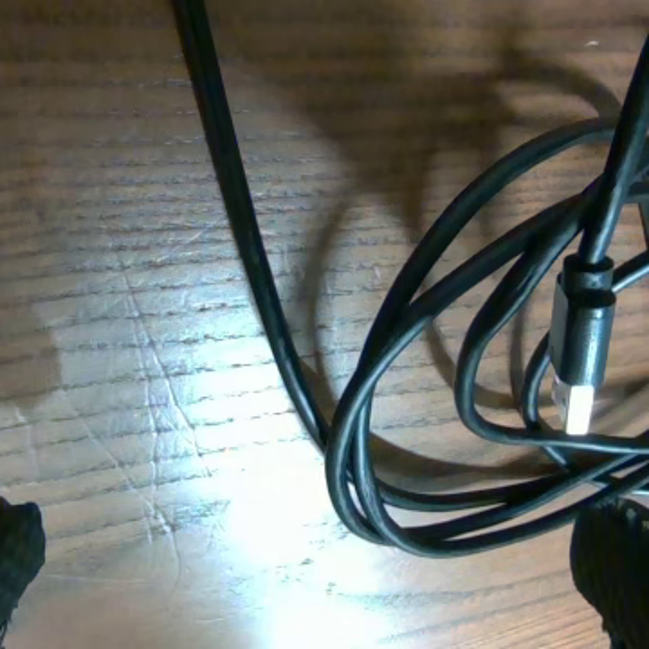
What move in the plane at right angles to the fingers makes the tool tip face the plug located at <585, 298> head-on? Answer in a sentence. To line the gripper up with the plug located at <585, 298>, it should move 1.8 in to the right and 1.3 in up.
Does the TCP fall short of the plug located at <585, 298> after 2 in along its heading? No
